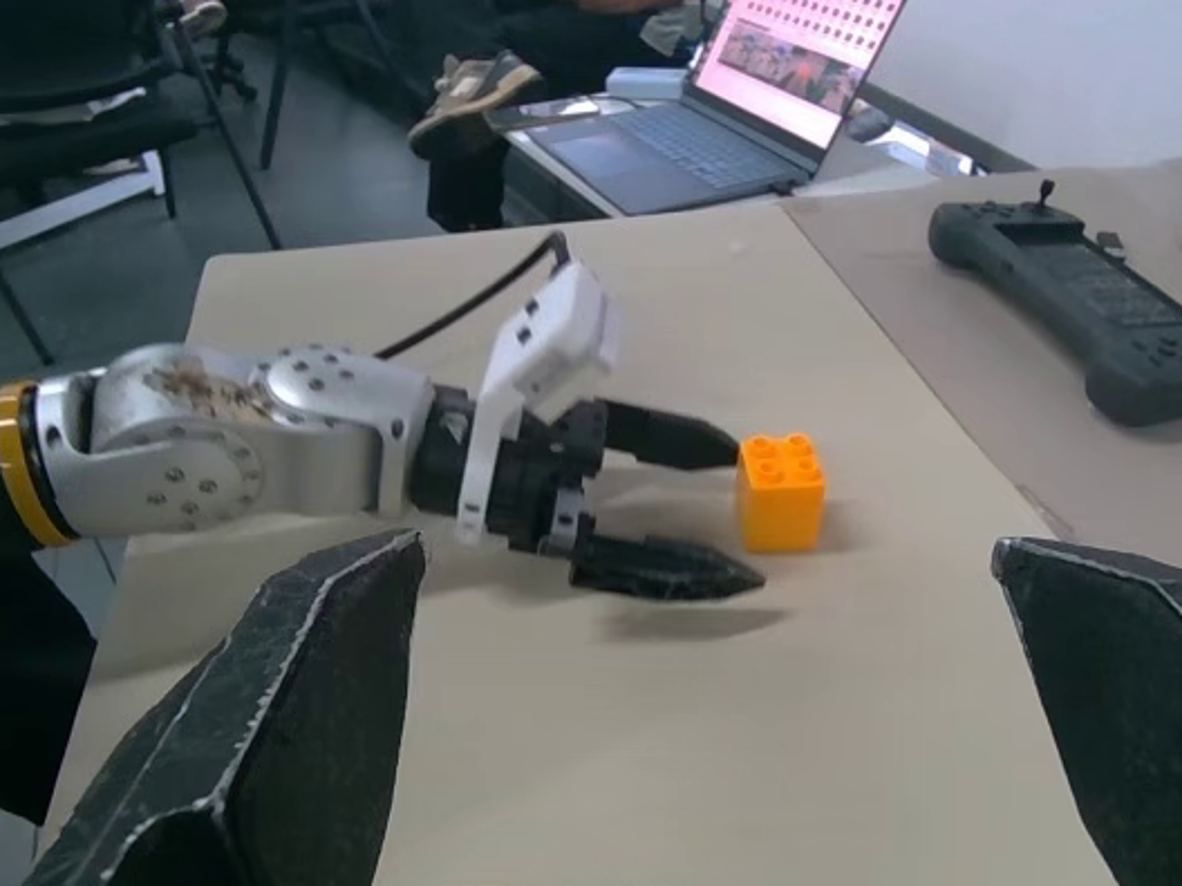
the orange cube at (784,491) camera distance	35 cm.
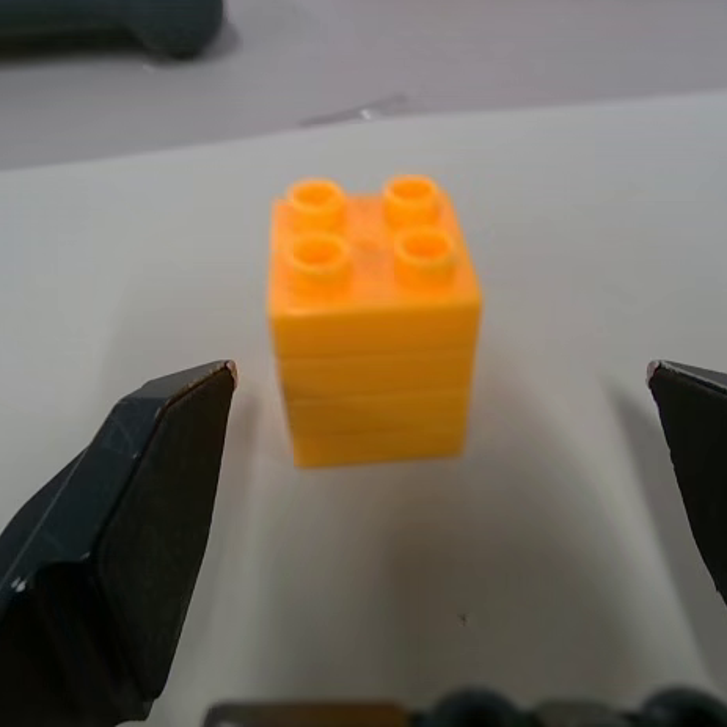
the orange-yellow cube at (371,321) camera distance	9 cm.
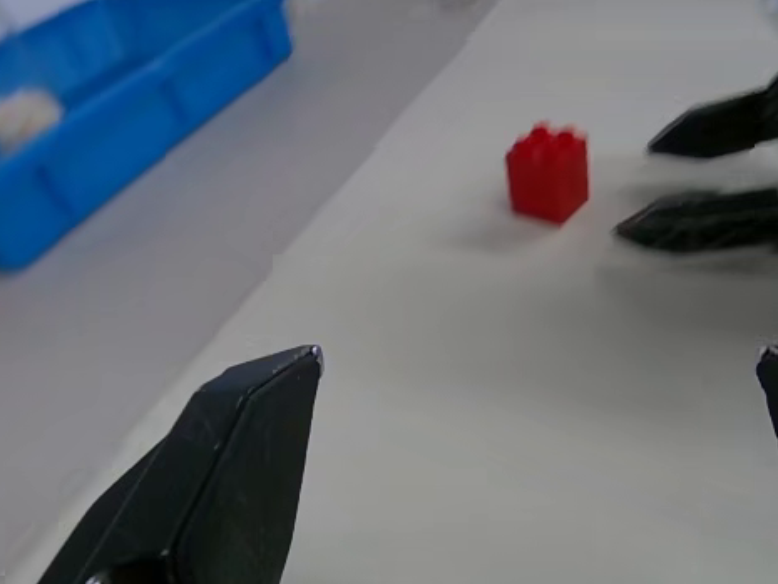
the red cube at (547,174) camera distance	33 cm.
